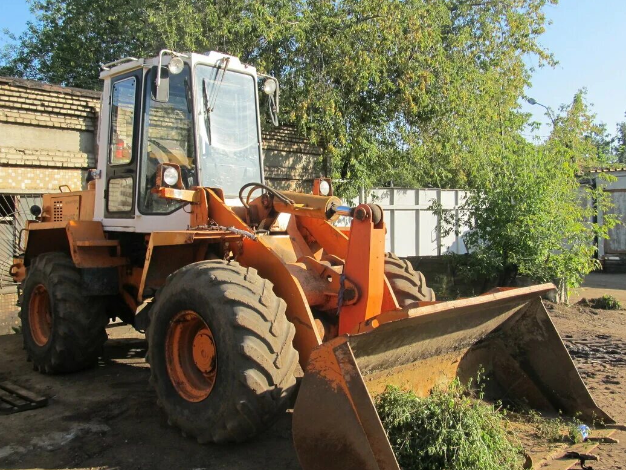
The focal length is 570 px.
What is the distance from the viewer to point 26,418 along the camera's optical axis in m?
4.88

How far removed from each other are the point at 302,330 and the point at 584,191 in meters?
8.70

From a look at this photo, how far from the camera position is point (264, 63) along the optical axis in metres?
10.5

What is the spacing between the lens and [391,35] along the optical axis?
1035 cm

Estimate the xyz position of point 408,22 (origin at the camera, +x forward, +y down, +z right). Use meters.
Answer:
(10.60, -3.92, 1.76)

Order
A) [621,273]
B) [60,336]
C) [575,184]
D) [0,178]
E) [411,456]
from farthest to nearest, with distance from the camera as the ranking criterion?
[621,273], [575,184], [0,178], [60,336], [411,456]

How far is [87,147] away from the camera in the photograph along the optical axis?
9.39m

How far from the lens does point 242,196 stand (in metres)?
5.02

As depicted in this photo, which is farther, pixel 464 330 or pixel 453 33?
pixel 453 33

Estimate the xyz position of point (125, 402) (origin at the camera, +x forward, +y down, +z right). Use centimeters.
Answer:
(521, 152, -171)

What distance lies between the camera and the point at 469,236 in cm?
1070

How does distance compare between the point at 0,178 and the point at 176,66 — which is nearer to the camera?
the point at 176,66

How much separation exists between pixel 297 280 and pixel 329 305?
17.7 inches

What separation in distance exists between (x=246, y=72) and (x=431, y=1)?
7586 millimetres

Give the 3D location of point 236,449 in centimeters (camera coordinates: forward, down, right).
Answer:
(404, 150, -54)

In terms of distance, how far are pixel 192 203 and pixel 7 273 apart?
17.8 feet

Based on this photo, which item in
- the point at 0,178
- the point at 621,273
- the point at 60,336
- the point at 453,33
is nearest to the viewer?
the point at 60,336

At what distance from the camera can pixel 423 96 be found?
10659 mm

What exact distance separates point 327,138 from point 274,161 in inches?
51.4

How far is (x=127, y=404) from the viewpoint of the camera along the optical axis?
5160 millimetres

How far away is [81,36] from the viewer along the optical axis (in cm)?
1642

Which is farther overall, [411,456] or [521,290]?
[521,290]

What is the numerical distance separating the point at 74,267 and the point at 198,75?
2.49 meters
